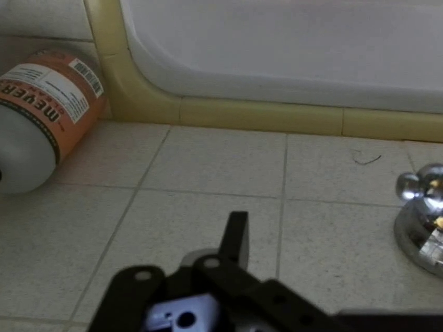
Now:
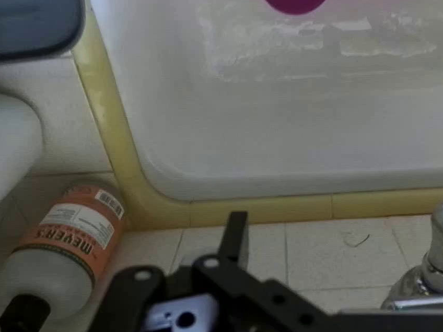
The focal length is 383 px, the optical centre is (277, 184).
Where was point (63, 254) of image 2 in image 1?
[22, 113]
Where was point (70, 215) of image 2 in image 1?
[35, 75]
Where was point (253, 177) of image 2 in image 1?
[257, 77]
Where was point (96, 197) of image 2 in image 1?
[71, 65]
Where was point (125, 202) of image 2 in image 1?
[105, 82]
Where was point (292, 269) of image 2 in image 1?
[290, 178]
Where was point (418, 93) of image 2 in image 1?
out of view
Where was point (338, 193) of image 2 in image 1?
[350, 108]
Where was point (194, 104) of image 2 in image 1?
out of view
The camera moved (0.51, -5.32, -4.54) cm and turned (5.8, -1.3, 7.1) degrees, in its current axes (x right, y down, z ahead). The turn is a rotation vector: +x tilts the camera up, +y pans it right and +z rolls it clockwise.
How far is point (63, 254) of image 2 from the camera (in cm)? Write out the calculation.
Same point in image 1: (22, 113)
Lens distortion: small
With the camera's turn undone = (22, 113) rotated by (-5.8, 1.3, -7.1) degrees = (32, 184)
Parallax in y = 184 - 254 = -70 px
Pixels from centre = 184 - 184 = 0 px
Depth = (focal length · move down - pixels from centre · move ahead) / parallax = (383 · (-5.32) - 0 · (-4.54)) / (-70) = (-2037.56 - 0) / (-70) = -2037.56 / (-70) = 29.1 cm
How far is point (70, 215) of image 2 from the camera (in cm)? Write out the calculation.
Same point in image 1: (35, 75)
Lens distortion: small
With the camera's turn undone = (35, 75) rotated by (-5.8, 1.3, -7.1) degrees = (43, 146)
Parallax in y = 146 - 215 = -69 px
Pixels from centre = 146 - 184 = -38 px
Depth = (focal length · move down - pixels from centre · move ahead) / parallax = (383 · (-5.32) - (-38) · (-4.54)) / (-69) = (-2037.56 - 172.52) / (-69) = -2210.08 / (-69) = 32.0 cm
